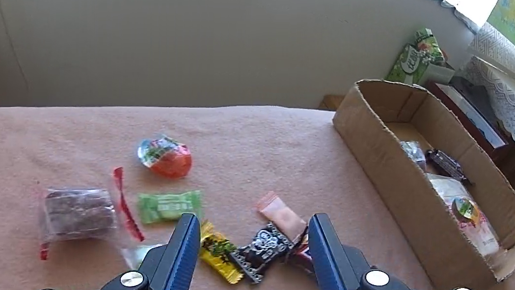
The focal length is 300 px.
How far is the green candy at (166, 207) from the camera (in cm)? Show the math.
Real size ≈ 4.9 cm
Opposite edges: (137, 209), (202, 206)
Size in pixels = √((202 − 137)² + (209 − 206)²) = 65 px
Distance = focal length × real size / size in pixels = 300 × 4.9 / 65 = 22.6 cm
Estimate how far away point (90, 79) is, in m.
0.630
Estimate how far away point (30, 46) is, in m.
0.511
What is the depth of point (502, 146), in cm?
70.3
